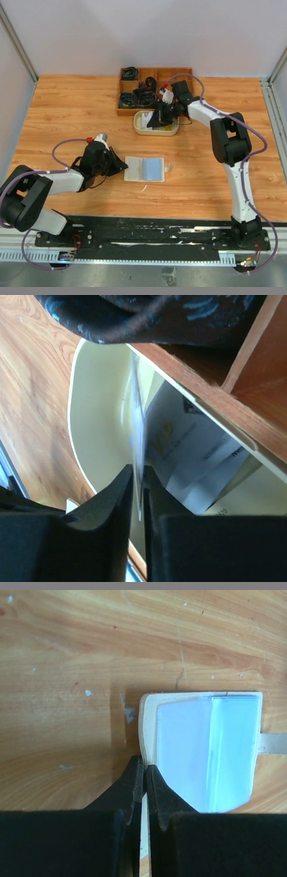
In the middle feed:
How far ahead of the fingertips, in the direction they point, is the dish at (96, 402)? 44 millimetres
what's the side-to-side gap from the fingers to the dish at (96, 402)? 29 millimetres left
